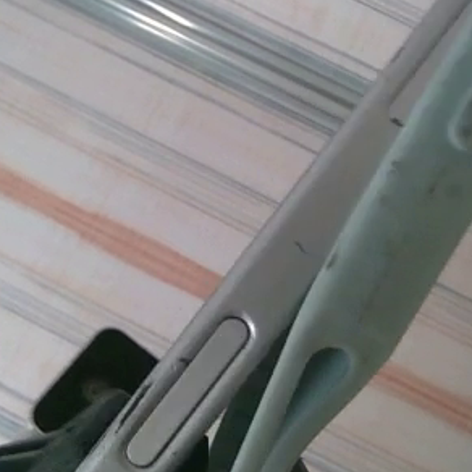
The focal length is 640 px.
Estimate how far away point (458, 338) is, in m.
0.702
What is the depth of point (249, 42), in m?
0.716
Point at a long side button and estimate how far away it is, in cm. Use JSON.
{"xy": [172, 413], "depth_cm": 7.0}
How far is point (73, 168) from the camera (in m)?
0.712
